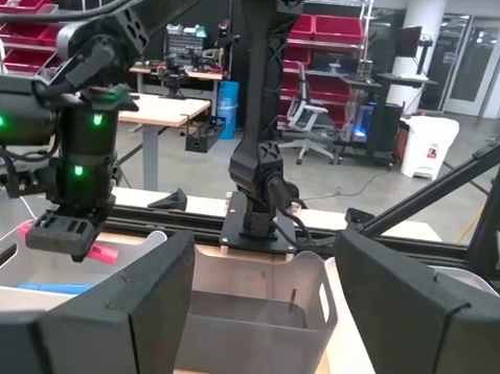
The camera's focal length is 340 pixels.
Operator: In the tool frame, what's the up-or-down component of the offset to the pink marker @ [100, 253] from the tool axis (cm)? Roughly is fine.
Robot: Down: 18 cm.
Operator: which way to nudge the arm for the pink marker @ [100, 253], left or right
Robot: Left.
Operator: Forward gap along the approach axis between gripper tips and the pink marker @ [100, 253] (cm)? Roughly is fine.
Robot: Around 30 cm.
